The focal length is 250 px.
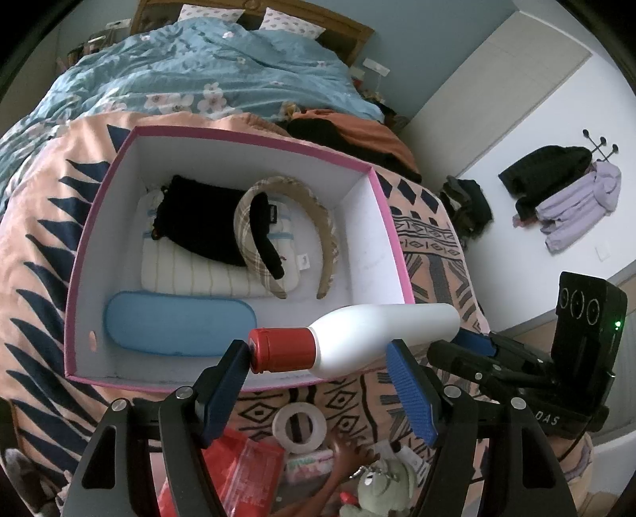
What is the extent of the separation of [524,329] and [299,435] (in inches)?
56.76

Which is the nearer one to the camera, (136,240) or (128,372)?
(128,372)

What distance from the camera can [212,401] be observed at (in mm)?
67

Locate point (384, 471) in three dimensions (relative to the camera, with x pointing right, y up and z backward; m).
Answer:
(0.059, -0.173, -0.163)

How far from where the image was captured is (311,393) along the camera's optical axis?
242 millimetres

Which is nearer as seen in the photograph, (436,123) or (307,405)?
(307,405)

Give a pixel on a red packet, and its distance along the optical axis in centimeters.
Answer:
(247, 469), 15.5 centimeters

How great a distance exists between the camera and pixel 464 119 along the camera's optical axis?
4.281 ft

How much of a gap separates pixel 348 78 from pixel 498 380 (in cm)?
143.4

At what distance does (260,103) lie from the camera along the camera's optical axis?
53.4cm

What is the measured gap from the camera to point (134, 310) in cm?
16.7

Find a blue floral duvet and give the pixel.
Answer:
(199,72)

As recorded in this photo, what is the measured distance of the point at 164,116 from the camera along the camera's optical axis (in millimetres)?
300

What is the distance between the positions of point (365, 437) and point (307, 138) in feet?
1.968

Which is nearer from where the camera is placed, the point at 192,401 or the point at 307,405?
the point at 192,401

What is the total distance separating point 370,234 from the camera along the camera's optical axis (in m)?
0.280

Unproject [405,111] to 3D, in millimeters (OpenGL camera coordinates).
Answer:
(760, 1479, -1694)

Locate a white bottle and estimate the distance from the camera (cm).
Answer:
(382, 338), 12.0 cm

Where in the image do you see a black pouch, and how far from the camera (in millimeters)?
(203, 219), 232 millimeters

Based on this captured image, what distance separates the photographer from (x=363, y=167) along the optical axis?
0.271 meters

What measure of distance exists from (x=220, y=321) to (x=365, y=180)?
0.758 feet

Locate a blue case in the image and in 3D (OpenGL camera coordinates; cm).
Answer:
(179, 322), at (-12.0, -3.7, -18.4)

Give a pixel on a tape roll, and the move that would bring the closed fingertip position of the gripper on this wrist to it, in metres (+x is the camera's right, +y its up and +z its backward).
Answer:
[301,428], offset (-0.018, -0.119, -0.089)
